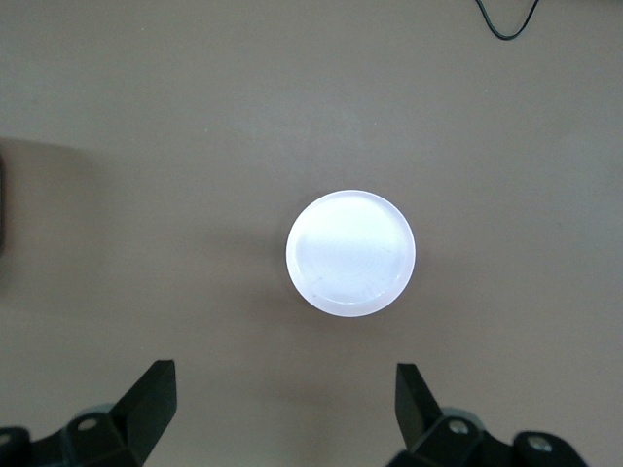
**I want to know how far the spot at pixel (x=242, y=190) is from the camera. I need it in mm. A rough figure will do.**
The spot at pixel (x=242, y=190) sits about 545 mm away.

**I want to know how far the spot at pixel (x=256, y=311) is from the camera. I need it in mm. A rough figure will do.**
The spot at pixel (x=256, y=311) sits about 567 mm away.

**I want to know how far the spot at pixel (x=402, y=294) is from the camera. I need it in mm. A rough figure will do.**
The spot at pixel (x=402, y=294) sits about 558 mm away.

